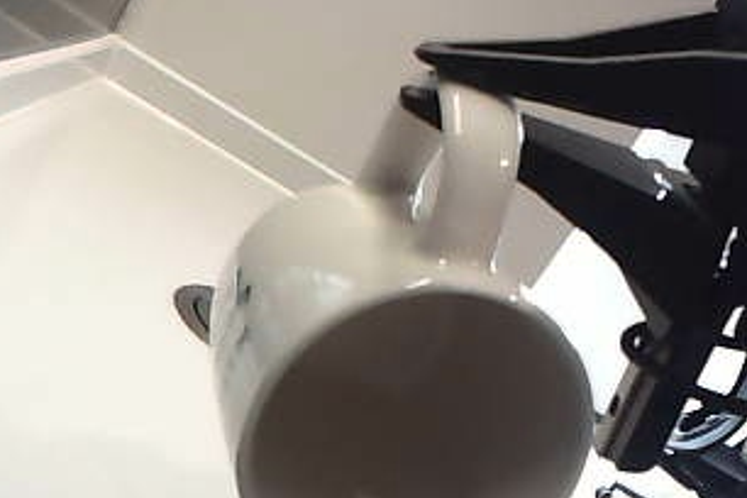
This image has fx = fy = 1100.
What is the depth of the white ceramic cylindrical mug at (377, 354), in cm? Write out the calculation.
Physical size: about 8.2 cm
Opposite edges: (221, 396), (540, 312)
Size in pixels = sqrt((540 - 221)^2 + (396 - 312)^2) = 330 px
Distance = focal length * physical size / size in pixels = 1100 * 8.2 / 330 = 27.3 cm
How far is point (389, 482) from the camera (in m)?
0.291
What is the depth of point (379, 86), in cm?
135.1
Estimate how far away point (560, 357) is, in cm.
27.7
